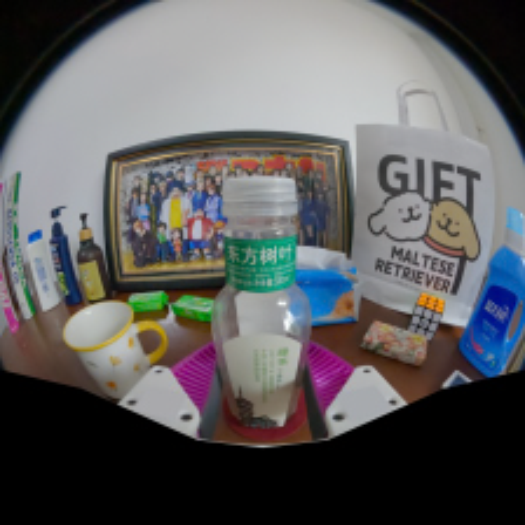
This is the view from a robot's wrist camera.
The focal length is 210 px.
### Suppose the framed photograph at x=165, y=223 stays put and the bottle at x=261, y=319 is blown toward it. Would the bottle at x=261, y=319 drift to the right in the photo?
no

### A crop window is centered on the bottle at x=261, y=319. To re-center it on the mug at x=101, y=333, which way should it slide, right or left?
left

### If a loop walks image rows from top to bottom, which of the framed photograph at x=165, y=223 or the mug at x=101, y=333 does it hit first?
the framed photograph

### If the two objects were actually the same size, which would look smaller in the image, the bottle at x=261, y=319 or the framed photograph at x=165, y=223?
the framed photograph

### To put a marker next to the green label at x=251, y=266 on the side nearest the framed photograph at x=165, y=223, should it go on the right or left of the green label at x=251, y=266 in the photo?
left

### If someone who confuses left with right were asked to point at the object on the right here, which would they point at, the green label at x=251, y=266 or the mug at x=101, y=333?
the mug

